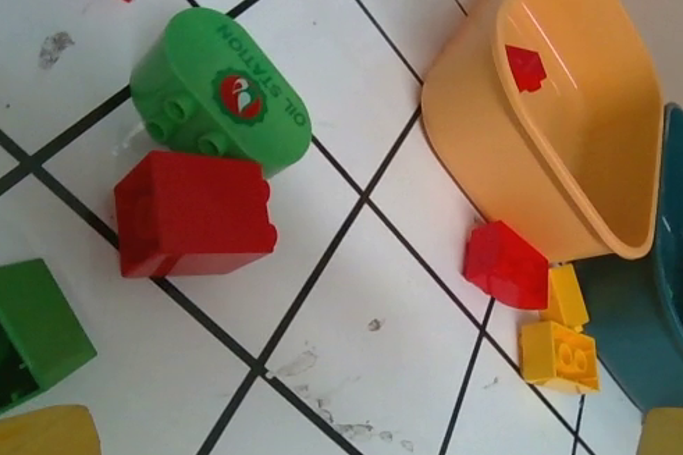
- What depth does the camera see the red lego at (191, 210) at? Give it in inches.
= 6.4
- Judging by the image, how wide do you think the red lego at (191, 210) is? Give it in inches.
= 1.9
